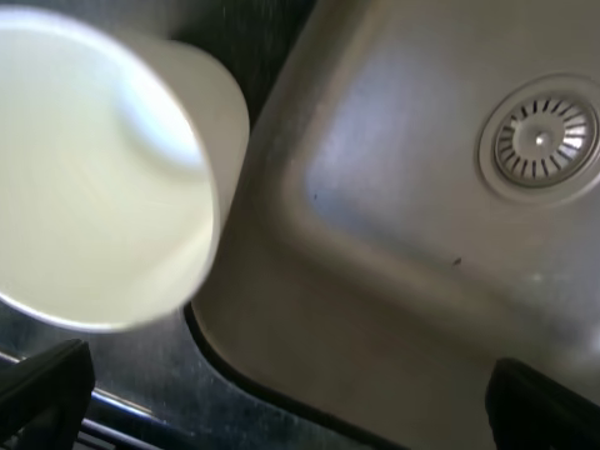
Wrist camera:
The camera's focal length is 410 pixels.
Measured from the camera, the surface at (54, 423) is 8.2 centimetres away.
In this photo, of the surface at (225, 420) and the surface at (210, 19), the one closer to the camera is the surface at (210, 19).
Along the camera's viewing axis, the surface at (255, 70) is 16.1 centimetres out.
